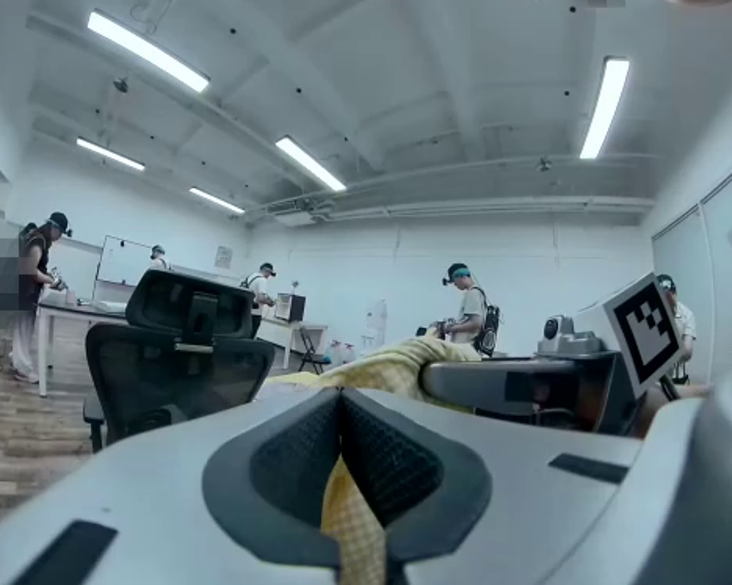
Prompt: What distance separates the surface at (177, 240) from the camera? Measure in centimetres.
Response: 448.5 centimetres.

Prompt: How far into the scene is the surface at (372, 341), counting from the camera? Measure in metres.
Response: 4.225 metres.

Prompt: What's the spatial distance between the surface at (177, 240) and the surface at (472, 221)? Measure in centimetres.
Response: 632.1 centimetres.

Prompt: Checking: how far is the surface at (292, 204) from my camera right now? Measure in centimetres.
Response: 459.7 centimetres.

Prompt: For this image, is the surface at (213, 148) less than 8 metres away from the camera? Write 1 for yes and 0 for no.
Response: 1

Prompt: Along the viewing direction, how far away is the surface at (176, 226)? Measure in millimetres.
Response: 4396 millimetres.

